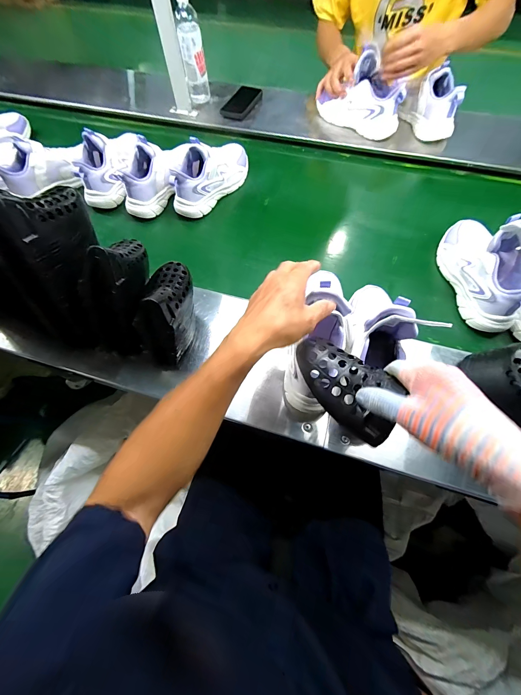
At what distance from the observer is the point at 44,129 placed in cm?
87.9

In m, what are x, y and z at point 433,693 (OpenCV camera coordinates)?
(0.451, 0.902, 0.722)

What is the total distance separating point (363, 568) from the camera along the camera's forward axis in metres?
0.454

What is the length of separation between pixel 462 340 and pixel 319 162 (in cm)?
58.9

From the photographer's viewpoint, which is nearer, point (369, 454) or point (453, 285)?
point (369, 454)

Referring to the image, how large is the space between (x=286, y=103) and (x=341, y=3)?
0.334 metres

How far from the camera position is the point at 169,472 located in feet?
0.932

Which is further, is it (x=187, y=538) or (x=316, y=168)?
(x=316, y=168)

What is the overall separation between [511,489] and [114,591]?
1.049ft

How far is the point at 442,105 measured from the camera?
0.690 metres

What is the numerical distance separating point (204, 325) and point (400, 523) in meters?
0.769

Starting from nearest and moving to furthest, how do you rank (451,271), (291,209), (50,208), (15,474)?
(50,208) → (451,271) → (291,209) → (15,474)

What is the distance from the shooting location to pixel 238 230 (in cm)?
71.1

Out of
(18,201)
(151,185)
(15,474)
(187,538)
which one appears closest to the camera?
(18,201)

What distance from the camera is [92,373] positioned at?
0.539 metres

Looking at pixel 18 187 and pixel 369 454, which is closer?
pixel 369 454

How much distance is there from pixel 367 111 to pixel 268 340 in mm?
807

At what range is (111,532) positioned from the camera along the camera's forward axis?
0.775 feet

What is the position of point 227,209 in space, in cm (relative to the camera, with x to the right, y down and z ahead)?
(-8.5, -36.0, 72.2)

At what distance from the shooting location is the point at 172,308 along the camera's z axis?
406 mm

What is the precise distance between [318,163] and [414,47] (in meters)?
0.291

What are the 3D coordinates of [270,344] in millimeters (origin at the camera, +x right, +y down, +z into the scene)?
(11, -3, 294)

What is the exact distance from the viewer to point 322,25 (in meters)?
0.822
